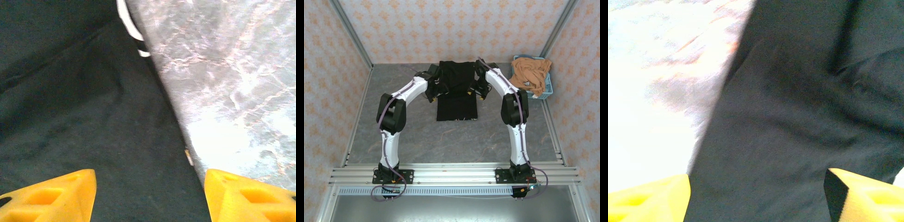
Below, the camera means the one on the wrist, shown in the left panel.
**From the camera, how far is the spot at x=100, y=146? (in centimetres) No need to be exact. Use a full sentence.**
From the lens, the spot at x=100, y=146 is about 16 centimetres away.

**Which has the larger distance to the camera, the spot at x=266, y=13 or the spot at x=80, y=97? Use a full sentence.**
Measured from the camera, the farther of the spot at x=266, y=13 and the spot at x=80, y=97 is the spot at x=80, y=97.

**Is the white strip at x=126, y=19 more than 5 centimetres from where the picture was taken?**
yes

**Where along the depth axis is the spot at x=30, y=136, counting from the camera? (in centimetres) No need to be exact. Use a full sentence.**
The camera's distance to the spot at x=30, y=136 comes out to 17 centimetres.

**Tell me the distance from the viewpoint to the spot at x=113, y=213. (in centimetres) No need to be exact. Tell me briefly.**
The spot at x=113, y=213 is at a depth of 20 centimetres.

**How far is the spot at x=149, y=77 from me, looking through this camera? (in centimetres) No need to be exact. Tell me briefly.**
The scene depth at the spot at x=149, y=77 is 13 centimetres.

